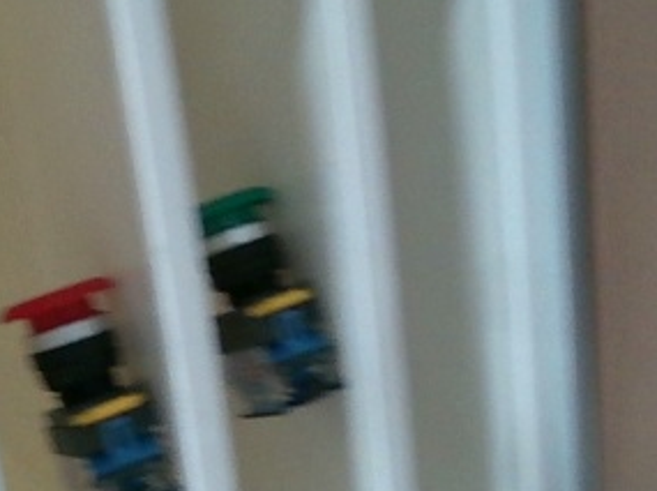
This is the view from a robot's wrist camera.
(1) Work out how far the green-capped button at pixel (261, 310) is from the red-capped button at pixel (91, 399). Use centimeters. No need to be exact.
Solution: approximately 6 cm
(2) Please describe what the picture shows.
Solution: The blurry picture shows two small multicoloured objects with dark bodies, one topped in red and the other in green, lying in the spaces between pale, slanted bars.
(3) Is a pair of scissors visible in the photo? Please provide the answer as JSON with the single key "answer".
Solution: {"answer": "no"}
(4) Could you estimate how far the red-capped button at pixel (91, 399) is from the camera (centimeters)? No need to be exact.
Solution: approximately 28 cm
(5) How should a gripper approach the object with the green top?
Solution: It should grasp the dark body gently while keeping clear of the pale bars on either side.
